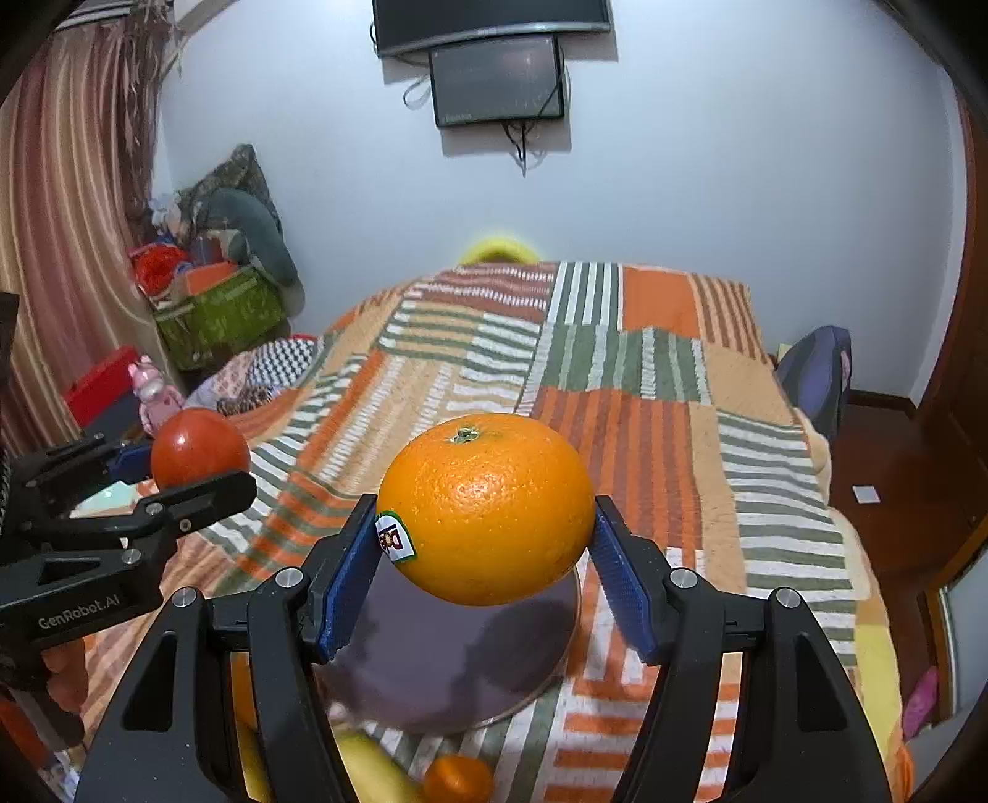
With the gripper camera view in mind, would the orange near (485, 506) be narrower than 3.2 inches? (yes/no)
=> yes
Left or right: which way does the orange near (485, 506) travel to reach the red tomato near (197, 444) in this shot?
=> left
